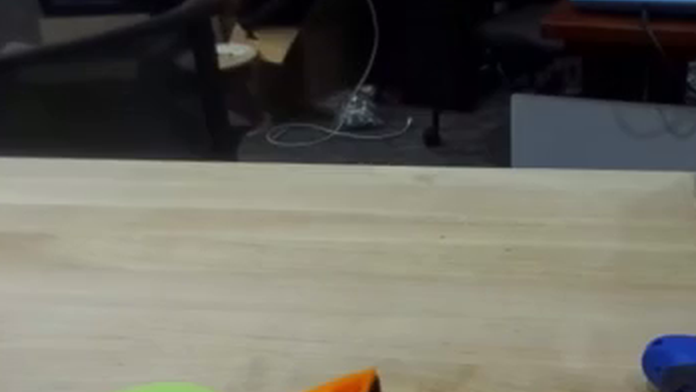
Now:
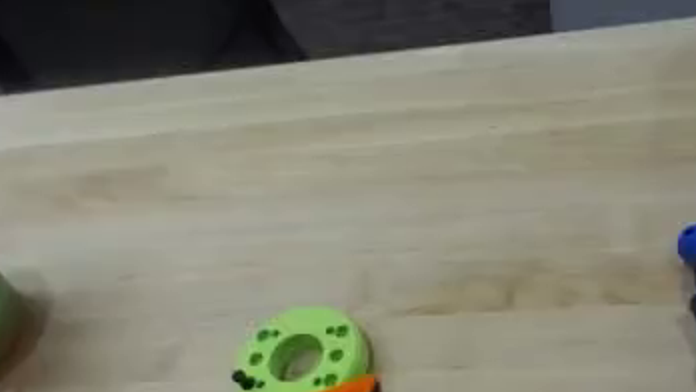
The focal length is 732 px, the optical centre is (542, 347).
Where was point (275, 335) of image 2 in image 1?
out of view
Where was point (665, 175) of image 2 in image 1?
[627, 298]
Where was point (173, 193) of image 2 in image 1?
[53, 259]
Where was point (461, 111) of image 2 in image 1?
[408, 220]
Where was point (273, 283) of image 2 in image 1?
[140, 359]
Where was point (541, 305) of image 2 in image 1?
out of view
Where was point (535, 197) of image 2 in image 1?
[478, 304]
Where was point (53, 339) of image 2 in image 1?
out of view
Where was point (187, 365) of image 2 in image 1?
out of view
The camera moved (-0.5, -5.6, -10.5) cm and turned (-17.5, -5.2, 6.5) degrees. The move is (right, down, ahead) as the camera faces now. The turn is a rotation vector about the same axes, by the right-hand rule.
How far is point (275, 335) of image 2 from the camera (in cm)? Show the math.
In image 1: out of view, so can't triangulate
Estimated depth ≈ 51.1 cm
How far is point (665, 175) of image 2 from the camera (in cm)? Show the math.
In image 1: (627, 298)
Lens distortion: small
Corrected for the turn = (627, 298) rotated by (17.5, 5.2, -6.5) degrees = (684, 44)
Shift in y = 44 - 175 = -131 px
Pixels from centre = 44 - 347 = -303 px
Depth = (focal length × move down - pixels from centre × move ahead) / shift = (732 × (-5.6) - (-303) × (-10.5)) / (-131) = (-4099.2 - 3181.5) / (-131) = -7280.7 / (-131) = 55.6 cm
